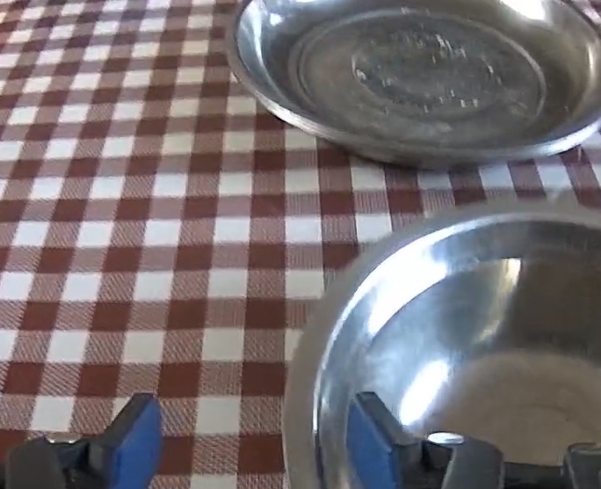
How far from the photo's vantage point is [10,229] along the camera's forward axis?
281 millimetres

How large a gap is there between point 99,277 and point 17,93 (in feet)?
0.523

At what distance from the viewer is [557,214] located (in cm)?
22.2

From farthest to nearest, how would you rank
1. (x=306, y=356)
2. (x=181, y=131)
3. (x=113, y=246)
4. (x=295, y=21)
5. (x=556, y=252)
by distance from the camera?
(x=295, y=21) → (x=181, y=131) → (x=113, y=246) → (x=556, y=252) → (x=306, y=356)

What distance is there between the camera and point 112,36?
39.2cm

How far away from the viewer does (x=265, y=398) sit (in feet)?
0.737

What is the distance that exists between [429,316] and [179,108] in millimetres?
189

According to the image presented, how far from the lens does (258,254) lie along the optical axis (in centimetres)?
27.2

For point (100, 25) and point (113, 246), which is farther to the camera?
point (100, 25)

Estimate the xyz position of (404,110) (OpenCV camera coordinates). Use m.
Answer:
(0.053, -0.068, 0.326)

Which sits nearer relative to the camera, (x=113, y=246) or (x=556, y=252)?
(x=556, y=252)

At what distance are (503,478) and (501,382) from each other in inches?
5.41

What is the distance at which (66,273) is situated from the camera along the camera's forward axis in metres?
0.265

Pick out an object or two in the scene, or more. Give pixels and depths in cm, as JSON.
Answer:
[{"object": "shiny steel bowl", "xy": [558, 389], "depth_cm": 21.9}, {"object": "wide steel plate", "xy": [424, 64], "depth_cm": 35.6}]

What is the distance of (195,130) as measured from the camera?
0.328 meters

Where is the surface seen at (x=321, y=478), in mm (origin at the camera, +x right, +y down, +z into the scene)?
(6, 59, 159)

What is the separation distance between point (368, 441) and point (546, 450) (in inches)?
4.65

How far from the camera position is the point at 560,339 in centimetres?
22.6
